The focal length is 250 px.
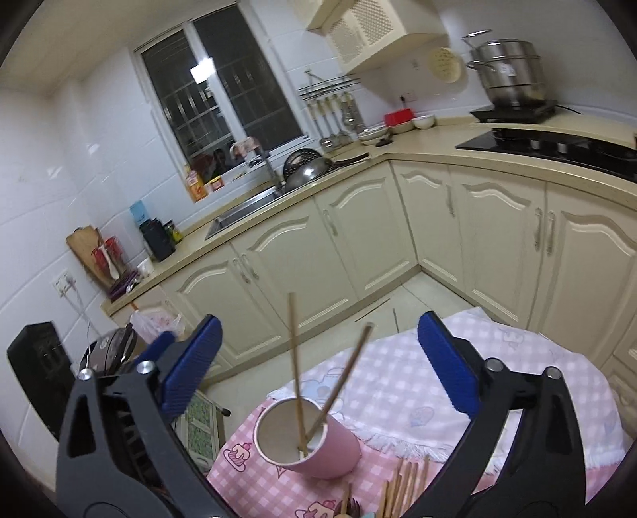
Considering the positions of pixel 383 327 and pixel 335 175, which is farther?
pixel 383 327

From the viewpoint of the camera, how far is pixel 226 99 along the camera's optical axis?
1366mm

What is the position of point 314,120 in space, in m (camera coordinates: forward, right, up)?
(1.513, -0.043, 0.839)

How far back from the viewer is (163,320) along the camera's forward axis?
0.98 m

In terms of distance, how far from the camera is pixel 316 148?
1599 millimetres

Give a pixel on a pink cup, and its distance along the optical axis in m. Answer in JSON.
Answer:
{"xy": [339, 449], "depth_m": 0.179}

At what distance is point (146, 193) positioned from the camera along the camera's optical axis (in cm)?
129.1

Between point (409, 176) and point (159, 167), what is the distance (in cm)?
148.6

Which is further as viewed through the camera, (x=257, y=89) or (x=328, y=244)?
(x=257, y=89)

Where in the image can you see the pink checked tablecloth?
(531, 350)

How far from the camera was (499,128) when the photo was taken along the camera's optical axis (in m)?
0.64

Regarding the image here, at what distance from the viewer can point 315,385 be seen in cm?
33.4

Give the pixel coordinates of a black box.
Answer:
[40,370]

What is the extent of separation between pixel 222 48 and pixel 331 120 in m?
0.98

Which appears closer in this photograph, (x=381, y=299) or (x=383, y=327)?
(x=383, y=327)

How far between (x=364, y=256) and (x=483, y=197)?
2.325ft

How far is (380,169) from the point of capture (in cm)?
114.9

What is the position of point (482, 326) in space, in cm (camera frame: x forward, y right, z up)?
(28.8, 23.5, -11.9)

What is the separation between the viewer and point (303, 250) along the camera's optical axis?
45.92 inches

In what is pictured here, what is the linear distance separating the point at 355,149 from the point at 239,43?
1.17 meters
